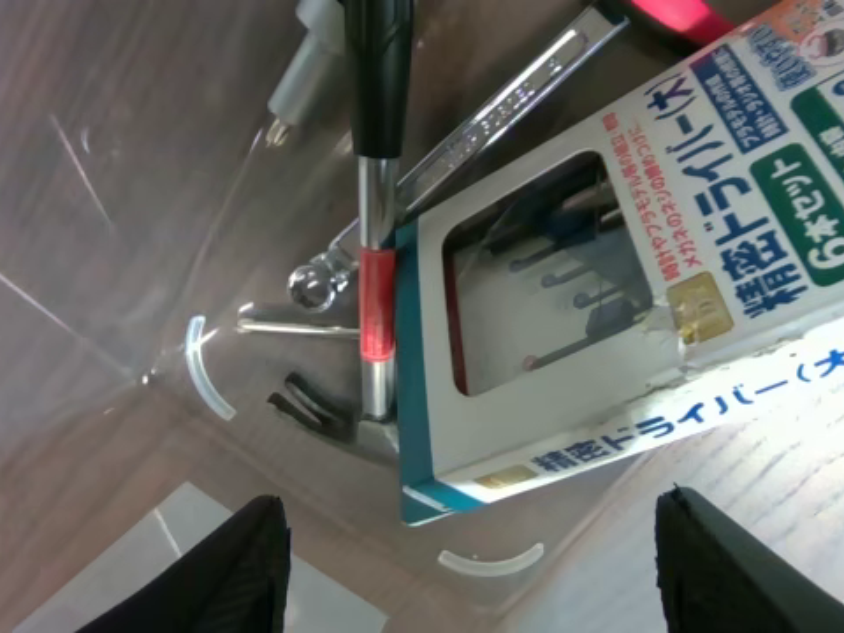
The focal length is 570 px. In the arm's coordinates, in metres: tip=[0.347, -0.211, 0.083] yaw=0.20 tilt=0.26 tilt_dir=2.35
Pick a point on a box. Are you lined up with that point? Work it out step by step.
Box: pixel (774, 229)
Going straight down, the gripper lands at: (502, 467)
Gap right in the image ≈ 0.046 m
Gap up in the image ≈ 0.048 m
Image right, in the arm's axes = (cos(yaw), sin(yaw)) = (cos(0.20), sin(0.20)) = (0.980, 0.199)
Image up, in the arm's axes = (-sin(yaw), cos(yaw)) = (-0.199, 0.980)
Move = gap right × image right + gap up × image up = 0.046 × (0.980, 0.199) + 0.048 × (-0.199, 0.980) = (0.036, 0.056) m
Goal = tip + move = (0.347, -0.211) + (0.036, 0.056) = (0.383, -0.155) m
Distance to move = √(0.036² + 0.056²) = 0.067 m
Lined up (within 0.02 m)? 0.067 ≥ 0.02, so no
